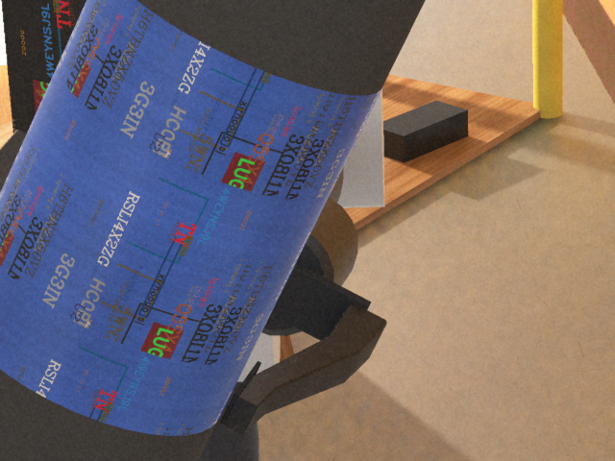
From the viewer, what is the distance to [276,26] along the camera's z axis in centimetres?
70.1

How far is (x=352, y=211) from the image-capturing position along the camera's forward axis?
155.2 centimetres

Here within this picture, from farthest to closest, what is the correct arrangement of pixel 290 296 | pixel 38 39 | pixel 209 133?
pixel 38 39, pixel 290 296, pixel 209 133

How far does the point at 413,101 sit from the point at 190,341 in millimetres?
997

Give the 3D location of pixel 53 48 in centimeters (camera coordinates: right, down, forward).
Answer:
(-14.4, -10.3, 146.2)

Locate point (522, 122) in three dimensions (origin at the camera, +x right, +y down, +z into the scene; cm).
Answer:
(14.0, -7.0, 168.0)

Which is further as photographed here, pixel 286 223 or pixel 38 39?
pixel 38 39

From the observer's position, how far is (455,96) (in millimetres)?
1727

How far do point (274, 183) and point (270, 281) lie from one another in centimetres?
3.7

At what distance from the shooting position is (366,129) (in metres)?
1.058

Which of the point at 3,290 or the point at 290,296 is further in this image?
the point at 290,296

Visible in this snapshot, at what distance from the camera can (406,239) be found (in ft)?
5.005

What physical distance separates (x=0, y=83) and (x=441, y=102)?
0.331 m

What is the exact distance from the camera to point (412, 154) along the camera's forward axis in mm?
1625

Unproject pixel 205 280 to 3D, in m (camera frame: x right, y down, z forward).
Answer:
(-0.029, 0.014, 0.730)

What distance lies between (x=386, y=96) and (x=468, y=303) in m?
0.323

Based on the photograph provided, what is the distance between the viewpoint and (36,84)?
1481 millimetres

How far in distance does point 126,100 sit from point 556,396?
653 mm

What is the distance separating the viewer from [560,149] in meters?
1.648

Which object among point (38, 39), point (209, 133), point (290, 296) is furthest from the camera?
point (38, 39)

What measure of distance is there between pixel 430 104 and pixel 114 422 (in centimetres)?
94.2

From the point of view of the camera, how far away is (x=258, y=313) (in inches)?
29.61

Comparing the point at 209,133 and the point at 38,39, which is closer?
the point at 209,133
